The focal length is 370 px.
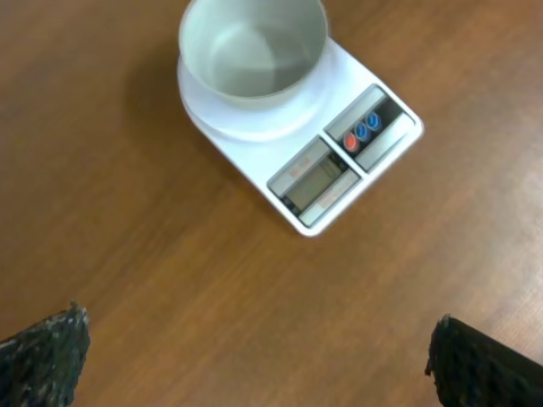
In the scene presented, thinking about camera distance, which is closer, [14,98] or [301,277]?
[301,277]

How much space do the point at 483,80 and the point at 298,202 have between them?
223 millimetres

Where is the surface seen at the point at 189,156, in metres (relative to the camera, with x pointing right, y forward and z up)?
(-0.082, 0.365, 0.047)

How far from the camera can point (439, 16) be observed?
0.380 m

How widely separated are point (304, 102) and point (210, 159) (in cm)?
10.7

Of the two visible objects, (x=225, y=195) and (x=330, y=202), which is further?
(x=225, y=195)

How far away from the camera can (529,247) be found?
0.323m

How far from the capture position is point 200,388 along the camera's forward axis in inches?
12.40

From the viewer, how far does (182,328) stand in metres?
0.328

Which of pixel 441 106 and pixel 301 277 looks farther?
pixel 441 106

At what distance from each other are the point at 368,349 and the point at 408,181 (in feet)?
0.510

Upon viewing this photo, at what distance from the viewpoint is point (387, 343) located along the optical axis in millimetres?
313

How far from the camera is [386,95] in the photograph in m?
0.342

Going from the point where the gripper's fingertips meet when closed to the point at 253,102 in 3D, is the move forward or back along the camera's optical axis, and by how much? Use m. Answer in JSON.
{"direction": "forward", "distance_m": 0.192}

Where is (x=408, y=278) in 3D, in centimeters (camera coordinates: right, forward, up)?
(12.1, 32.4, -6.6)

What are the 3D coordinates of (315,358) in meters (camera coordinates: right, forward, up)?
(0.037, 0.314, -0.133)

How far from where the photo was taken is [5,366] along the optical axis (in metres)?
0.065

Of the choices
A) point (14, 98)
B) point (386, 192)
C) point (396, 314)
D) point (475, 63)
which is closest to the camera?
point (396, 314)

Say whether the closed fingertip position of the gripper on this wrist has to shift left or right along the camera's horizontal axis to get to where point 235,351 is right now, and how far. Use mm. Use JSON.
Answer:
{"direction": "left", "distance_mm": 29}

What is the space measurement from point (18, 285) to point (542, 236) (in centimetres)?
48.6

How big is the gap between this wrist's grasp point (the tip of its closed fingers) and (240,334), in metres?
0.243

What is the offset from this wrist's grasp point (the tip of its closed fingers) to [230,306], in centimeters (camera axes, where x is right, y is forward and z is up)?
(-3.5, 23.4, -5.9)

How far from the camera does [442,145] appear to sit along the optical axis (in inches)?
13.75

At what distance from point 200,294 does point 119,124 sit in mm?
195

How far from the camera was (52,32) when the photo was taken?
0.414 m

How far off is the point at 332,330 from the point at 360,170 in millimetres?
144

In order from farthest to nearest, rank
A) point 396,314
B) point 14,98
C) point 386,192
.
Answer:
1. point 14,98
2. point 386,192
3. point 396,314
